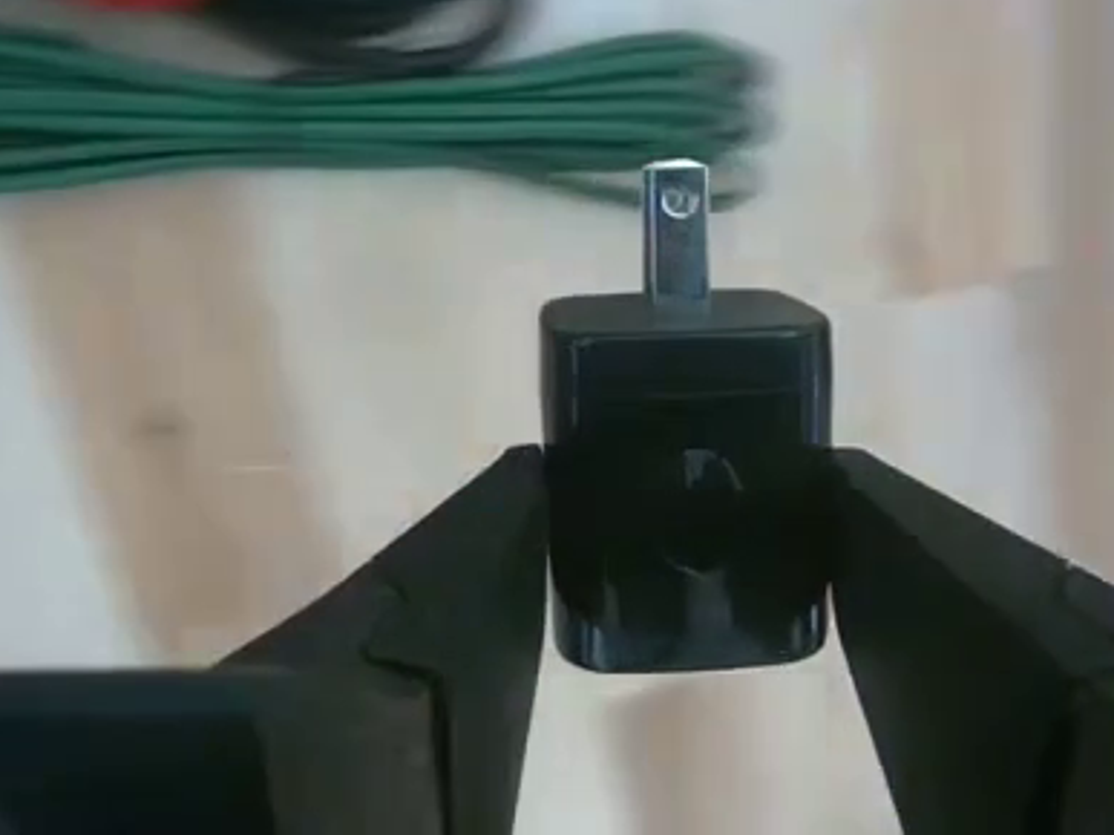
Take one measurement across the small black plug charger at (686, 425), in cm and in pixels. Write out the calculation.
Physical span ≈ 5.4 cm
Edge pixels: (686, 162), (686, 669)
Span in pixels = 669 - 162 = 507 px
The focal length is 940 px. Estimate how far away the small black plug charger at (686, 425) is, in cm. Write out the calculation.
Distance = focal length × physical span / span in pixels = 940 × 5.4 / 507 = 10.0 cm
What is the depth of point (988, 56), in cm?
22.0
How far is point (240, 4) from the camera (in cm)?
15.0
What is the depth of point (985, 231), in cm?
23.1
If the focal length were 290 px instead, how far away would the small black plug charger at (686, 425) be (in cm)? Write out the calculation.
Distance = focal length × physical span / span in pixels = 290 × 5.4 / 507 = 3.1 cm
